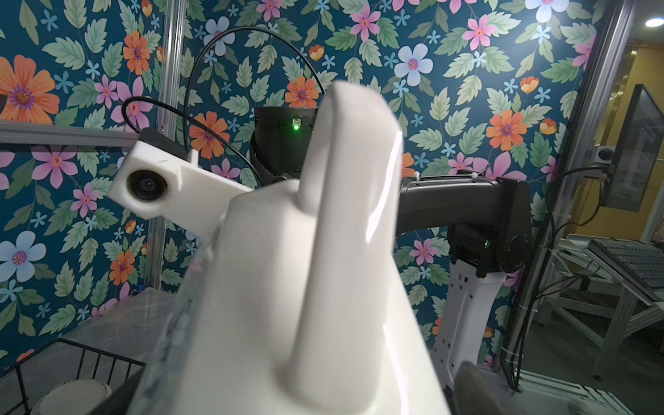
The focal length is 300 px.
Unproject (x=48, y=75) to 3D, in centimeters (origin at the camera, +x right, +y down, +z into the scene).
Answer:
(-49.8, -21.8, 49.5)

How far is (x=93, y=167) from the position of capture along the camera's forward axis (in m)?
0.62

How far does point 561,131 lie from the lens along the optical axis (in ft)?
2.52

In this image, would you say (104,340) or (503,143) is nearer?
(104,340)

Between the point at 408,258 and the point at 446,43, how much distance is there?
511mm

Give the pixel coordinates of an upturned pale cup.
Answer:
(68, 402)

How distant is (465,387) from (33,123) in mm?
708

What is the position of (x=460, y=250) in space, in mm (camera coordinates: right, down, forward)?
(185, 59, 447)

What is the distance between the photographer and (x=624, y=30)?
2.291 feet

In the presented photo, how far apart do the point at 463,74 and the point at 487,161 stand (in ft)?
0.70

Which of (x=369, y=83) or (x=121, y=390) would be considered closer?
(x=121, y=390)

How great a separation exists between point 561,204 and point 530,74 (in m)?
0.30

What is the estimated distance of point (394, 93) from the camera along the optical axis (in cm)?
77.1

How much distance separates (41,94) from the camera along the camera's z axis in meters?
0.49

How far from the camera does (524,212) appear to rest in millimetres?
412

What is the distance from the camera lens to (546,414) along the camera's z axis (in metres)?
0.73

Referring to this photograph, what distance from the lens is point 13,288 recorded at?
1.630 feet

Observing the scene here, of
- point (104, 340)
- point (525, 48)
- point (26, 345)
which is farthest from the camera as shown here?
point (525, 48)
